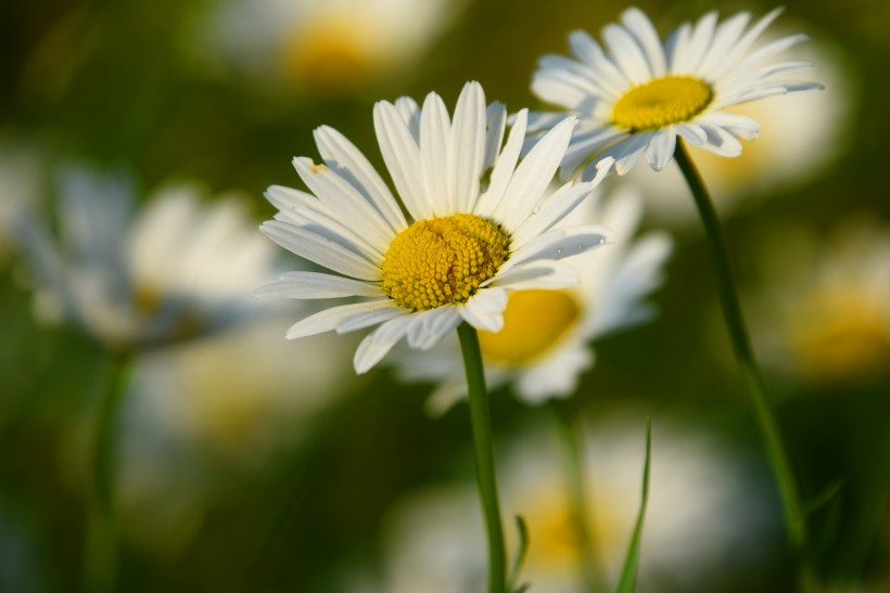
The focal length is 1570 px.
Whats the length of the yellow pollen disc @ (442,260)
Give it in m. 0.017 metres
What size is the daisy flower @ (441,229) along its longest edge, in m? 0.047 metres
